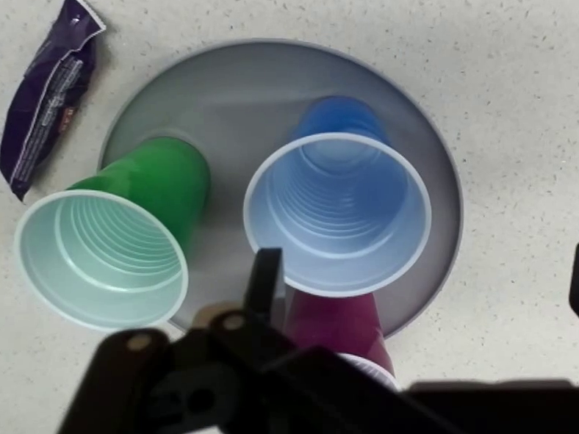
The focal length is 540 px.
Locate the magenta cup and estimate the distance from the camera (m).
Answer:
(335, 321), 0.339 m

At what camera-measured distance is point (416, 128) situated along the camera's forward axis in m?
0.353

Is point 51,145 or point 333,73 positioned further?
point 51,145

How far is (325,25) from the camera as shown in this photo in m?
0.335

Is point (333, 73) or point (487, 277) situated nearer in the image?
point (333, 73)

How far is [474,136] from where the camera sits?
0.357 m

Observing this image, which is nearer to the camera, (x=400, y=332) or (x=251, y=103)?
(x=251, y=103)

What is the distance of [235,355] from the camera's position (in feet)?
0.340

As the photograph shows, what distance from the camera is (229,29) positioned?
34.4 cm

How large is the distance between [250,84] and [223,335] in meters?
0.270

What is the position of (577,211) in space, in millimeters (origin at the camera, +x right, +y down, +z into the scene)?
(208, -4, 374)

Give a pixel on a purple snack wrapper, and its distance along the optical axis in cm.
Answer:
(47, 98), 35.2 cm

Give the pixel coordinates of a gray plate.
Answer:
(250,70)

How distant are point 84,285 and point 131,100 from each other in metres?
0.122

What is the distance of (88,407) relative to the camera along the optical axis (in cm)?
9.1

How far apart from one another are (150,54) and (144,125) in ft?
0.156

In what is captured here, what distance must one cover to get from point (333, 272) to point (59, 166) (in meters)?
0.236

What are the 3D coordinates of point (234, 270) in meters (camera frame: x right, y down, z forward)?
(-0.043, 0.043, 0.433)

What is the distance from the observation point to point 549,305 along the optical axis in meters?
0.416

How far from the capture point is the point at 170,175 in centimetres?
33.0
